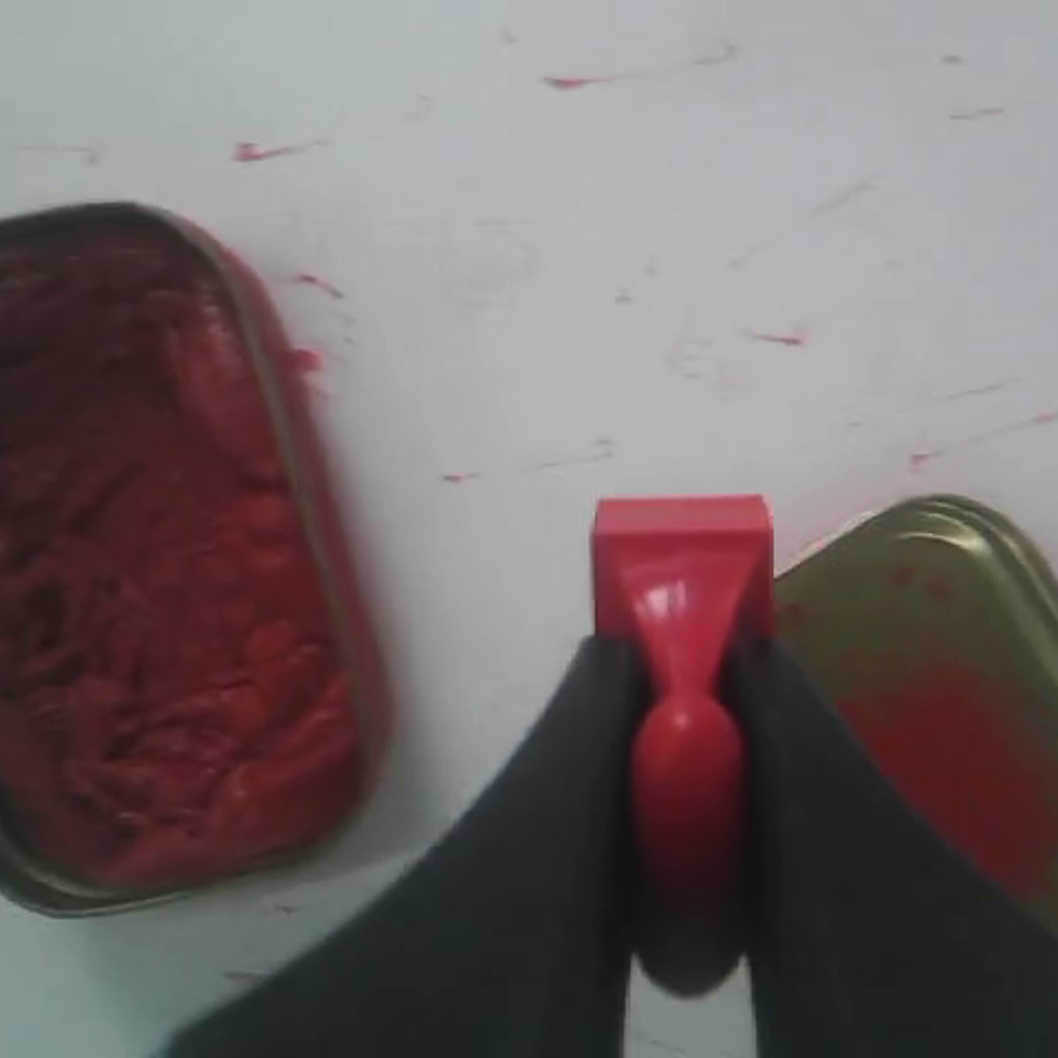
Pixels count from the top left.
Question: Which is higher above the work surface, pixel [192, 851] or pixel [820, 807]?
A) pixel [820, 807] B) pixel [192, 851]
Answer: A

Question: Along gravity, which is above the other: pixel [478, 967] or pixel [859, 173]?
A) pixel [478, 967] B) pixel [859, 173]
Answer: A

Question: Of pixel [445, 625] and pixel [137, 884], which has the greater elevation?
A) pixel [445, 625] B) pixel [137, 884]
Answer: B

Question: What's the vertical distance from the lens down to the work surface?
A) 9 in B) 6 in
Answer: A

